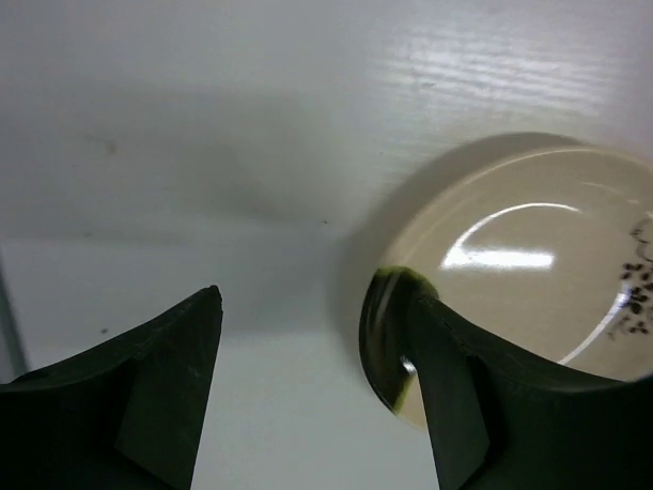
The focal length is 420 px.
depth of the point at (466, 308) - 18.9cm
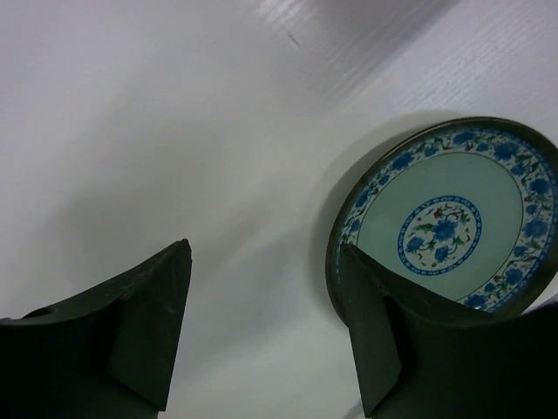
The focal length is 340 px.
depth of the point at (216, 125) - 16.7cm
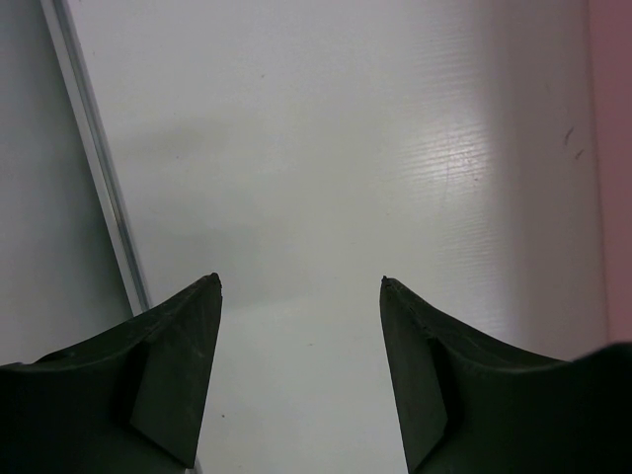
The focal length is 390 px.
depth of the point at (305, 273) - 31.6cm
